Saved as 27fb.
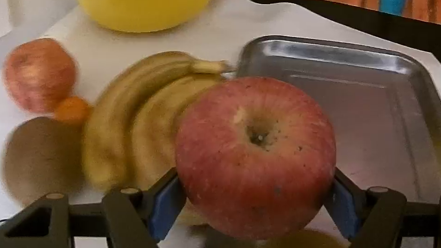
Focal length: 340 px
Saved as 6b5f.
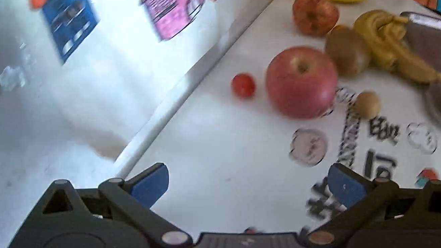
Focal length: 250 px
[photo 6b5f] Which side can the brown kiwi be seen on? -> right
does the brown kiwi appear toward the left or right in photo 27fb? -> left
